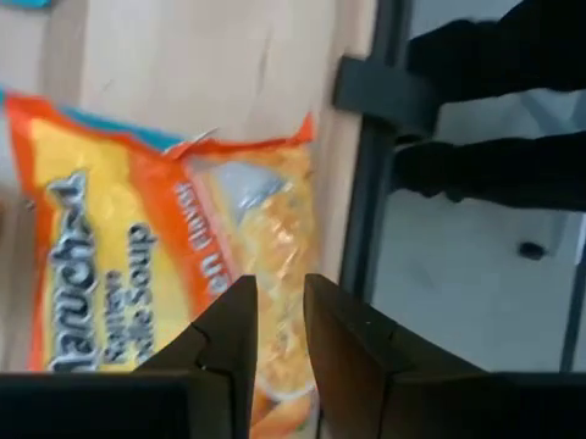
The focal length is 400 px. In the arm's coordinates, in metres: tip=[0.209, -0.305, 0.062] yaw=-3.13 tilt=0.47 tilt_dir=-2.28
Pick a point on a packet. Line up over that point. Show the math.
Packet: at (164, 221)
Spot straight below the gripper: (240, 273)
Error right in the image ≈ -0.028 m
Error up in the image ≈ 0.019 m
Image right, in the arm's axes = (cos(yaw), sin(yaw)) = (cos(-3.13), sin(-3.13)) = (-1.000, -0.012)
Image up, in the arm's axes = (-sin(yaw), cos(yaw)) = (0.012, -1.000)
Move = error right × image right + error up × image up = -0.028 × (-1.000, -0.012) + 0.019 × (0.012, -1.000) = (0.028, -0.019) m
Target = tip + move = (0.209, -0.305) + (0.028, -0.019) = (0.237, -0.324) m
Length of the move = √(0.028² + (-0.019)²) = 0.034 m
Lined up before moving (within 0.02 m)? 0.034 ≥ 0.02, so no
